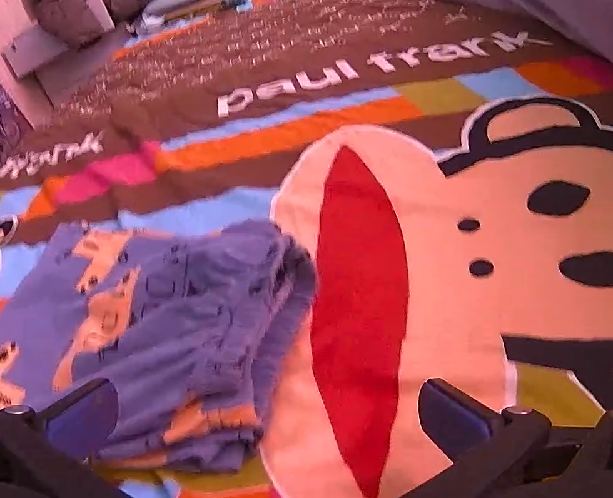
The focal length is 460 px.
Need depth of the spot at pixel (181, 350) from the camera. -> 206 millimeters, roughly.
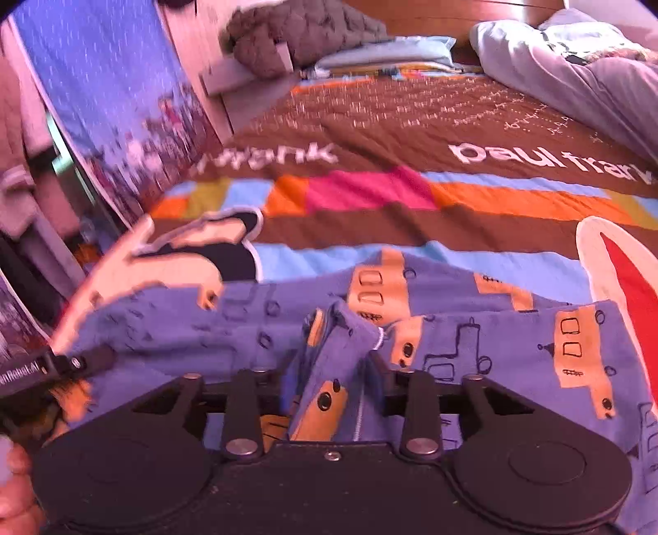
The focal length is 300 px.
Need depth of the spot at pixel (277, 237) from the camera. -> 304 millimeters, roughly.
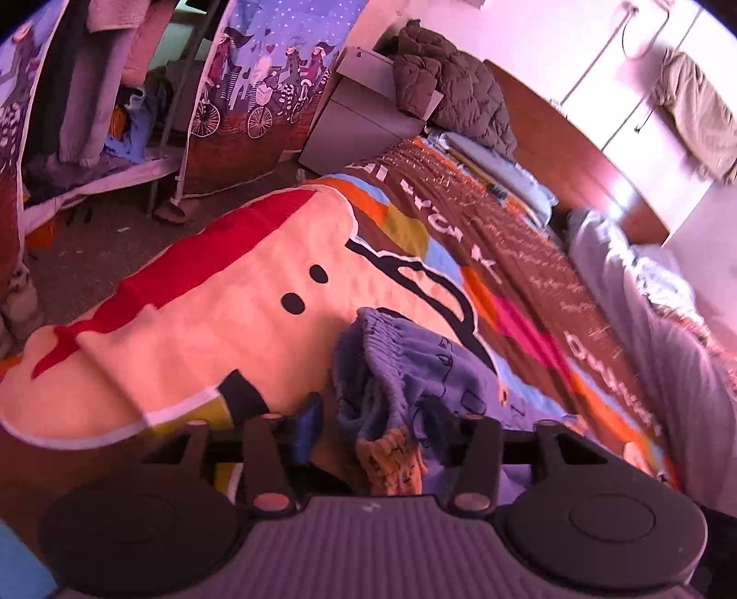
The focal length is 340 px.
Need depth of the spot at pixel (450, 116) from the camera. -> 1157 millimeters, roughly.
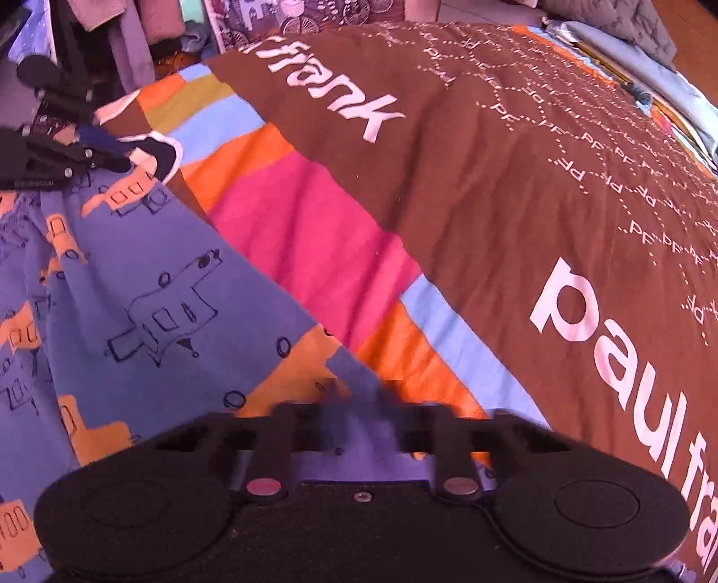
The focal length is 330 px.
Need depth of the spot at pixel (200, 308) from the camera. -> 172 millimeters, roughly.
